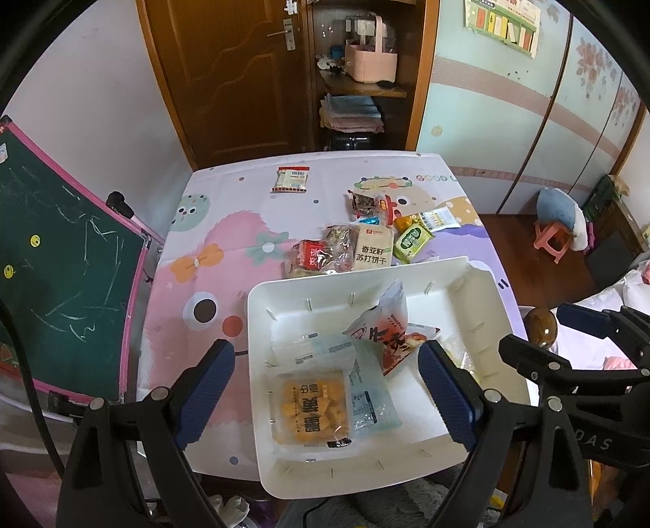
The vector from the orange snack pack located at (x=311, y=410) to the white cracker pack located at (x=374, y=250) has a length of 244 mm.
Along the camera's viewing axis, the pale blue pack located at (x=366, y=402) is 264 mm out.
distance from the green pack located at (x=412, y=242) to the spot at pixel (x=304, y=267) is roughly 178 mm
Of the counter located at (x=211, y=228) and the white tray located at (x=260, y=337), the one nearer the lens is the white tray.
